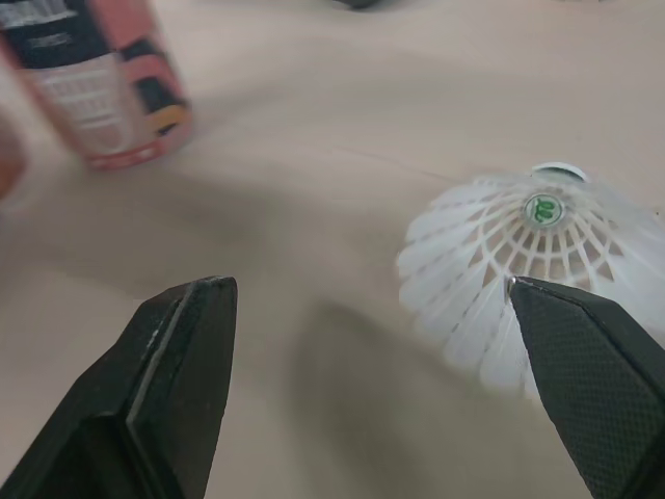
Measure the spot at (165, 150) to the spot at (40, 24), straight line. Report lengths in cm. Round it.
Roughly 7 cm.
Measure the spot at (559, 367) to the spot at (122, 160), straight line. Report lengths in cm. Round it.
Roughly 20 cm.
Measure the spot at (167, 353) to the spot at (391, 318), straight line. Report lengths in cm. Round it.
Roughly 8 cm.
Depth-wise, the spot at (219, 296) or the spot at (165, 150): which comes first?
The spot at (219, 296).
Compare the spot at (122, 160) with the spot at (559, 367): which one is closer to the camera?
The spot at (559, 367).
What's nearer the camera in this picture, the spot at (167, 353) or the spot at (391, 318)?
The spot at (167, 353).
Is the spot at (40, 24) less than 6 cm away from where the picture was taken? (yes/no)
No.
